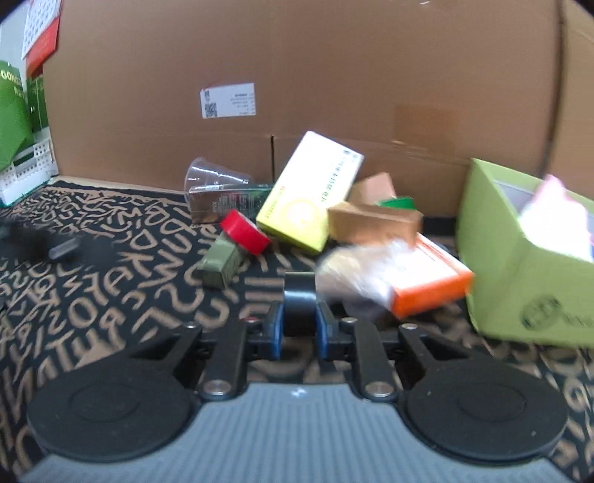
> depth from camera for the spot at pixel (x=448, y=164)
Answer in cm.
Looks like 24.3 centimeters.
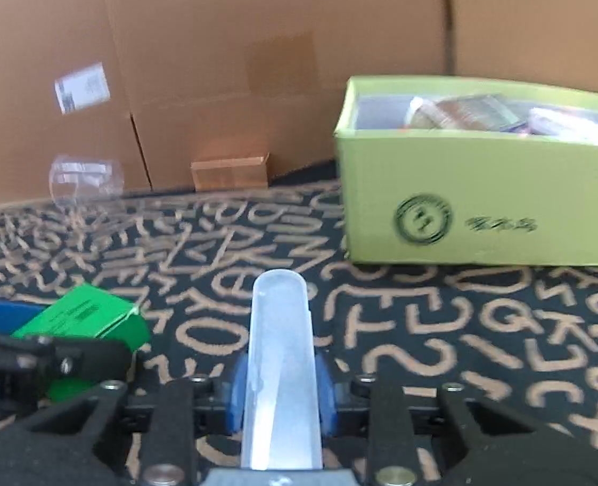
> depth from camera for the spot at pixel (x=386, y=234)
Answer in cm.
Looks like 22.3 centimeters.
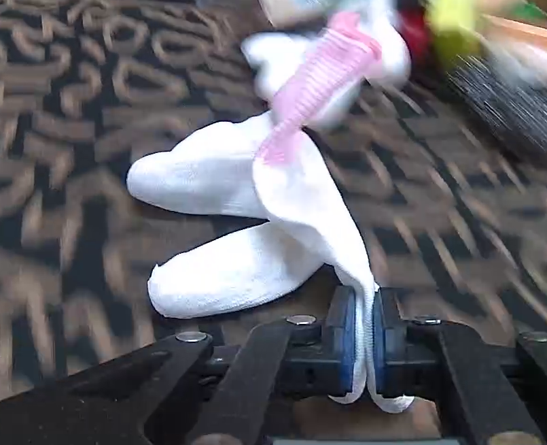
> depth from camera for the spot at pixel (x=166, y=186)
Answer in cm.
Looks like 17.9 centimeters.
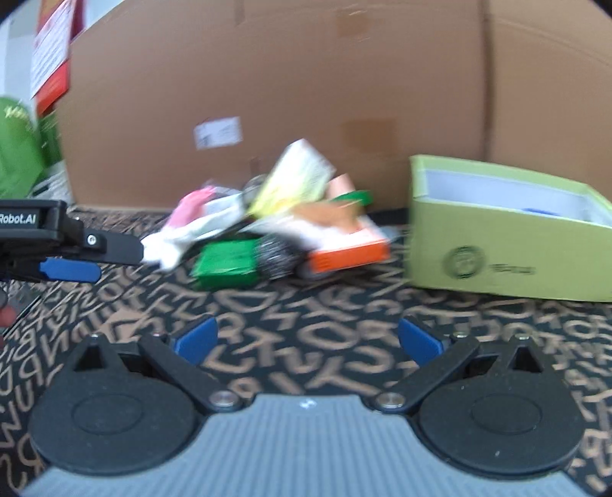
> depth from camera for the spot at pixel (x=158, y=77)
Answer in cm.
Looks like 35.9 centimeters.
